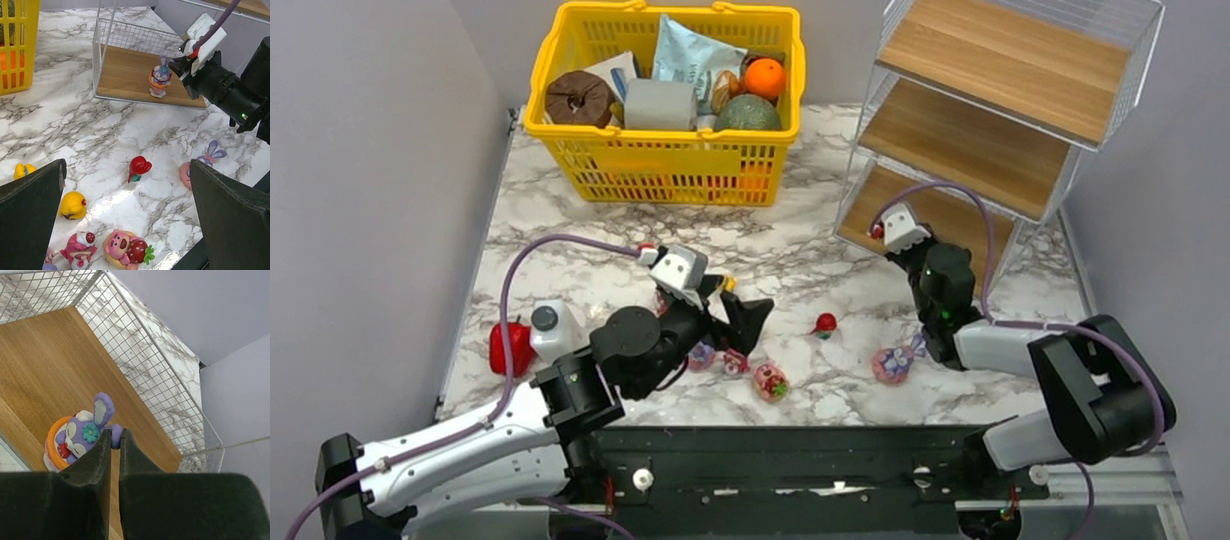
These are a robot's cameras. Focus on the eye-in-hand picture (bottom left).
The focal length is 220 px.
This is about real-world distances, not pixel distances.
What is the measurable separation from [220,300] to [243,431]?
0.936 feet

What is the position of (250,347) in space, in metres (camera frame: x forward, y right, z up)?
(0.559, 0.288, 0.144)

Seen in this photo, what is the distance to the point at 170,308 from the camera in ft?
1.66

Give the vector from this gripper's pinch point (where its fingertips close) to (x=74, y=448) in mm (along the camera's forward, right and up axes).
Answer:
(15, -33, -12)

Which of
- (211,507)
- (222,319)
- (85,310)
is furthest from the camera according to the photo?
(222,319)

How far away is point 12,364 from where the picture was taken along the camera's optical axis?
216 mm

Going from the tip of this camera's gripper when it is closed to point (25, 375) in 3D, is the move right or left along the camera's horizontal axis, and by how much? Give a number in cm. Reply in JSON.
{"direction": "left", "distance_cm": 10.1}

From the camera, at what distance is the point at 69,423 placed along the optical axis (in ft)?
0.55

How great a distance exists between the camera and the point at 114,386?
12.23 inches

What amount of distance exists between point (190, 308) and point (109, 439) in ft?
1.53

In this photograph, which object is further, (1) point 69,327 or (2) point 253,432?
(2) point 253,432

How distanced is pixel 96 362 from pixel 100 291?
15.8 cm

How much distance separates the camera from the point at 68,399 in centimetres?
24.9

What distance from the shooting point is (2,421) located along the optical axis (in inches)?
7.58

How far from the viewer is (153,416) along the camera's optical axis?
0.35 m

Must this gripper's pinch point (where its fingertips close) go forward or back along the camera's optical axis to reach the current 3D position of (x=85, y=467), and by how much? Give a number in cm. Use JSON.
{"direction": "back", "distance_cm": 6.4}

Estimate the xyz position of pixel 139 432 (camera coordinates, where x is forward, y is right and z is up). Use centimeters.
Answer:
(31.2, 0.6, -3.9)

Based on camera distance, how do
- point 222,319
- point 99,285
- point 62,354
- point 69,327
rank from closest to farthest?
point 62,354 < point 69,327 < point 99,285 < point 222,319

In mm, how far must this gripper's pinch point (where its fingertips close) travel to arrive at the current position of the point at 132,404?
177

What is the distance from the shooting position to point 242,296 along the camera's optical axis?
469 mm

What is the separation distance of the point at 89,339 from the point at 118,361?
67 millimetres

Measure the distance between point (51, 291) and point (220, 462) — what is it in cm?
33.9

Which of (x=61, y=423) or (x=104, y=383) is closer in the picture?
(x=61, y=423)

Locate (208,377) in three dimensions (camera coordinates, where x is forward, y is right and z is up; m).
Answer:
(0.626, 0.205, 0.076)

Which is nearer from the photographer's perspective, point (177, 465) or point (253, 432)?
point (177, 465)

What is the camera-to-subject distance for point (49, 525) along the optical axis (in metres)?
0.03

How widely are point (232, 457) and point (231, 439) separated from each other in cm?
4.5
